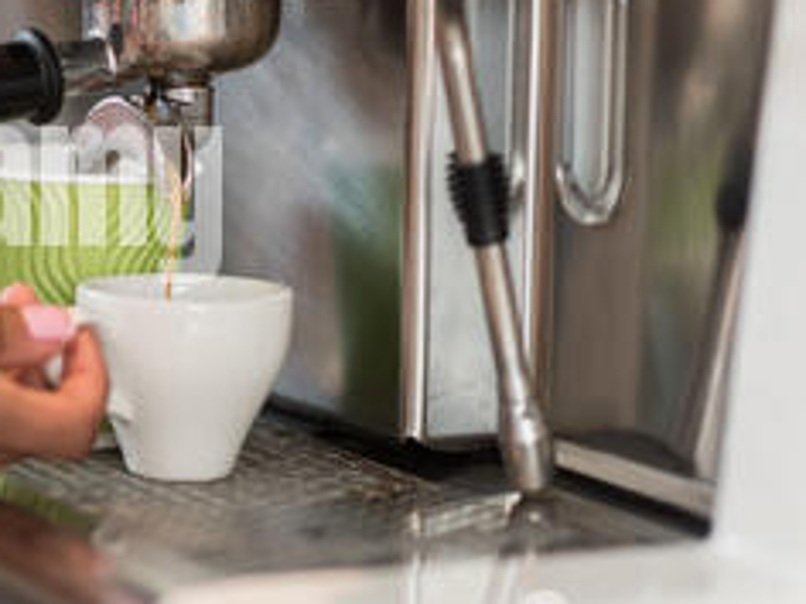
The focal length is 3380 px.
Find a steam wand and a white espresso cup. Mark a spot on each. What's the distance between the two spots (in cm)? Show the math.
Steam wand: pixel (486, 199), depth ≈ 102.6 cm
White espresso cup: pixel (186, 363), depth ≈ 103.7 cm
Difference across the image ≈ 10.4 cm
Depth difference = 103.7 - 102.6 = 1.1 cm
Total distance = √(difference across the image² + depth difference²) = √(10.4² + 1.1²) = 10.5 cm
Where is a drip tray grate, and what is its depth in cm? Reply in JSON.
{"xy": [298, 510], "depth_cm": 103.6}
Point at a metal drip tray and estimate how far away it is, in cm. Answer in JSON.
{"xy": [104, 510], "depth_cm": 103.4}
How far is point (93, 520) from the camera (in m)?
1.023
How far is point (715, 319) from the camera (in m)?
1.030
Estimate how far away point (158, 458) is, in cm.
106.3
